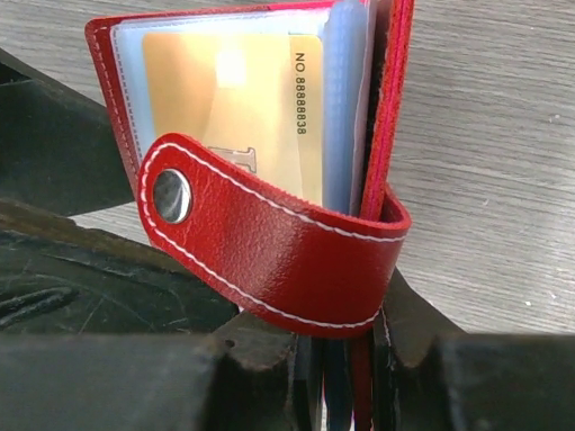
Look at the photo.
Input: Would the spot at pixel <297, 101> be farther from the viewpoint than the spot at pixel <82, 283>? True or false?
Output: True
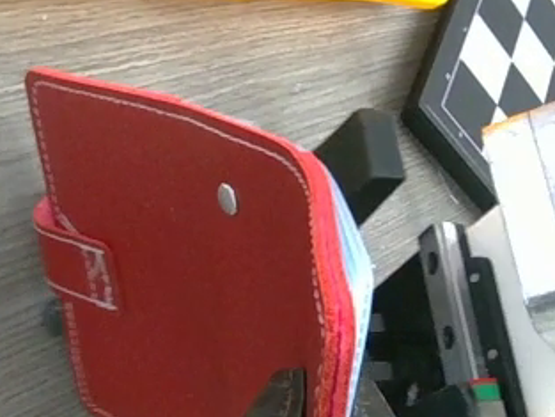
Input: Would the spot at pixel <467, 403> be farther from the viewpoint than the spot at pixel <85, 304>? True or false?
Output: False
